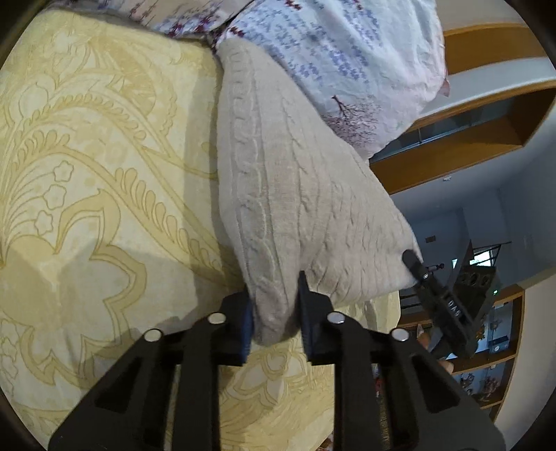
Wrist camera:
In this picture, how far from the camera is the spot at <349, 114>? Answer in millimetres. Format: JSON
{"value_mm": 266}

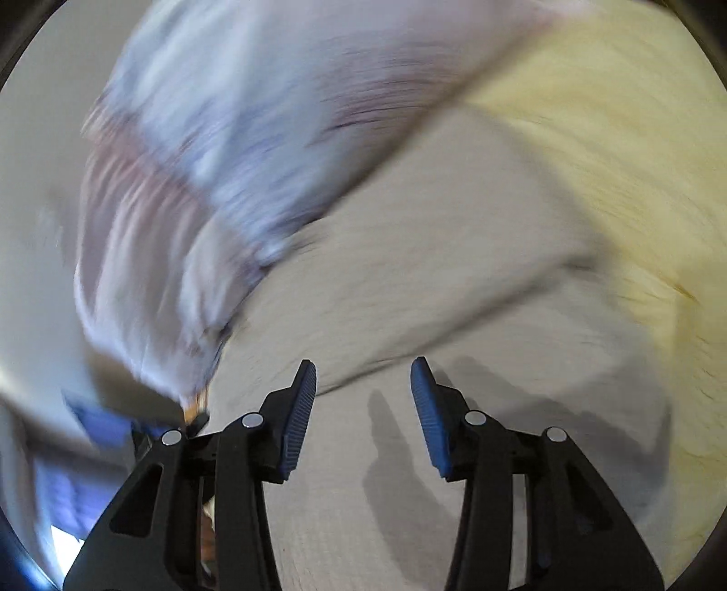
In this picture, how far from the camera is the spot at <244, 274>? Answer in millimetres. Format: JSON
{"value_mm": 343}

